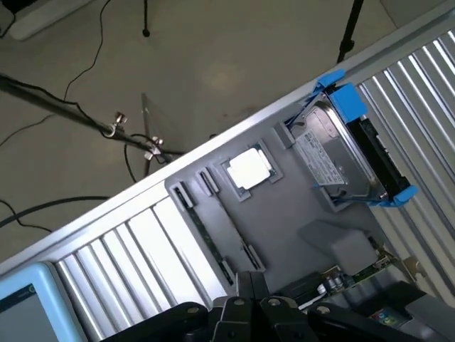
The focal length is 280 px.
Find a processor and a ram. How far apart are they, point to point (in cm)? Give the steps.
Processor: pixel (249, 170), depth: about 34.5 cm
Ram: pixel (211, 240), depth: about 35.1 cm
Gap across the image: about 9.9 cm
Depth gap = 35.1 - 34.5 = 0.6 cm
Total distance = sqrt(gap across the image^2 + depth gap^2) = sqrt(9.9^2 + 0.6^2) = 9.9 cm
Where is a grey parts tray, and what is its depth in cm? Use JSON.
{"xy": [298, 214], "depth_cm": 35.3}
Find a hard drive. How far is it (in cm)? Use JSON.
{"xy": [334, 160], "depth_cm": 25.4}
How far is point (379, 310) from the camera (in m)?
0.328
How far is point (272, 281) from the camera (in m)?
0.347
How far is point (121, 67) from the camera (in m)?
1.276
